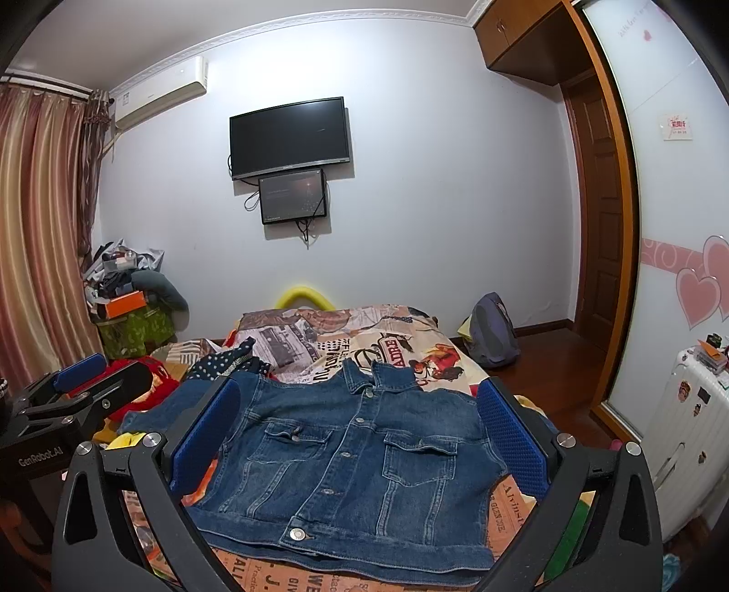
Tell me if the surface at <275, 306> is nearer to the camera than 0.71 m. No
the depth at the surface at <197, 155>? Roughly 1.46 m
Looking at this photo, what's the depth of the surface at <449, 208>? Roughly 1.62 m
Which of the two, the surface at <418, 499> or the surface at <120, 325>, is further from the camera? The surface at <120, 325>
Camera distance of the surface at <251, 388>? Roughly 0.56 m
what's the real distance the surface at <251, 388> to the surface at <449, 208> Roughly 1.55 m
How far is the surface at <428, 119> from where the picture was taken? Roughly 1.46 m
